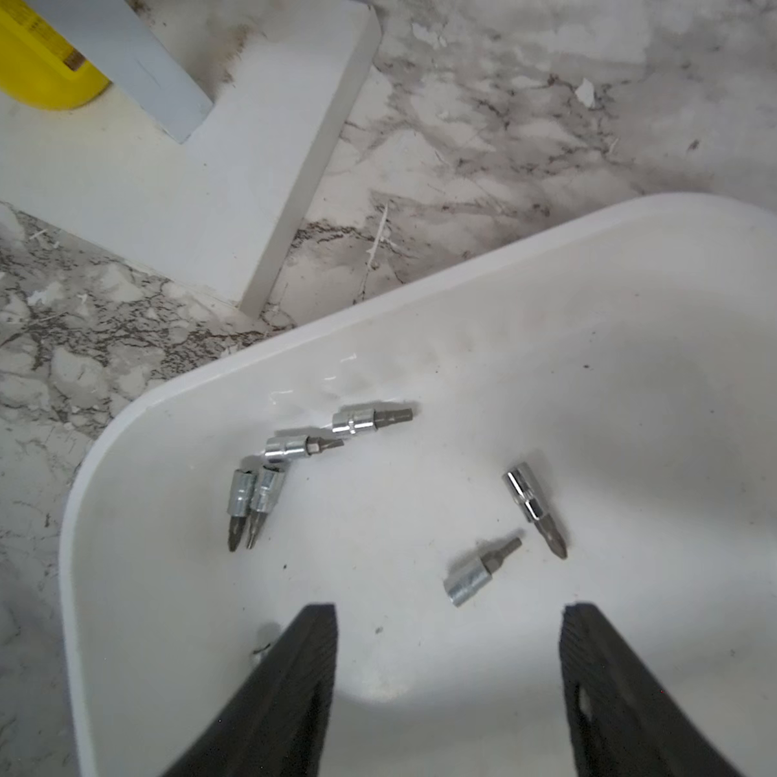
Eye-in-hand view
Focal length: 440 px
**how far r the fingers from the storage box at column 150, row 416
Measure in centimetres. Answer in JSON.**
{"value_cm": 11.4}

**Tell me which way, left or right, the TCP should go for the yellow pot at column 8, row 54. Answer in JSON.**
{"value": "left"}

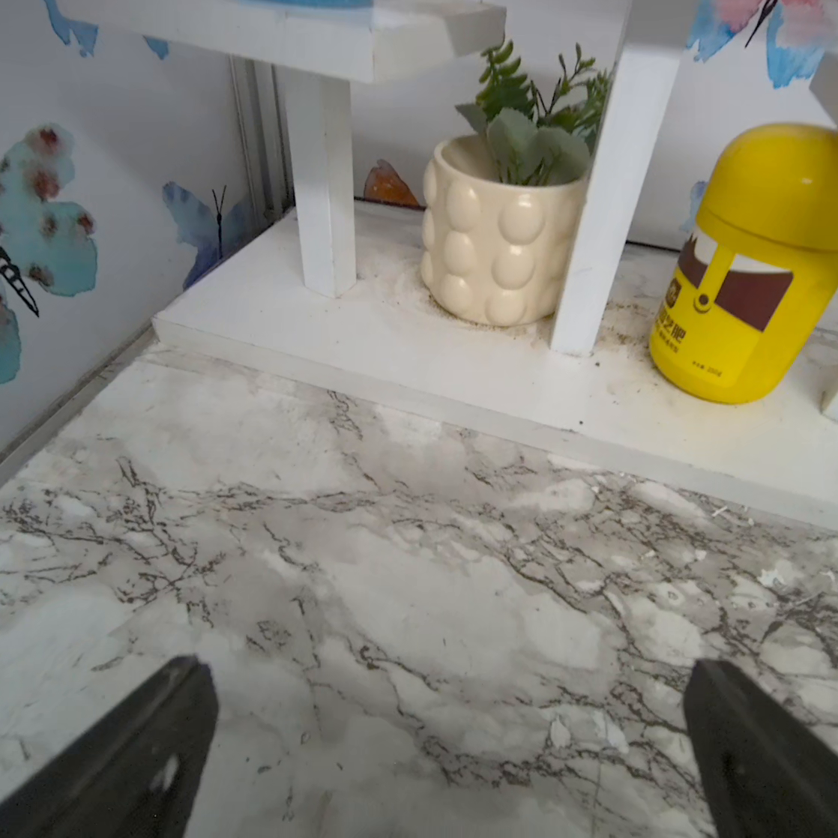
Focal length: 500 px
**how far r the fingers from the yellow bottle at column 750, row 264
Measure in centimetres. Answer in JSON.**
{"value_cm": 22.1}

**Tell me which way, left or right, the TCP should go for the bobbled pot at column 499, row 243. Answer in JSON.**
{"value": "right"}

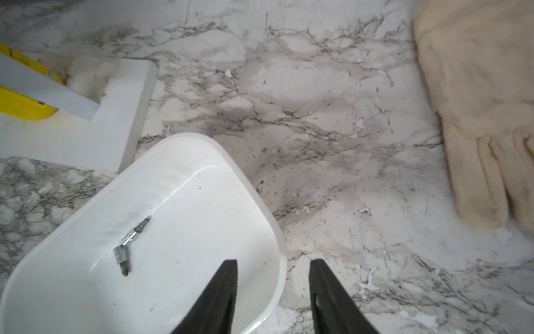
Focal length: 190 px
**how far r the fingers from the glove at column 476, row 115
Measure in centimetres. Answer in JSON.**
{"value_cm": 25.3}

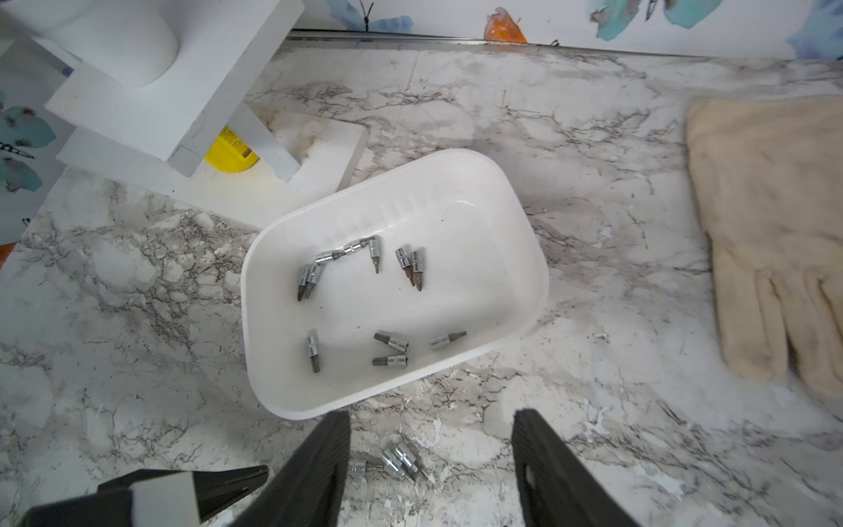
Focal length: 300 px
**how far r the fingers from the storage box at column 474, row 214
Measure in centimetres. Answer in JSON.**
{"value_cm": 23.9}

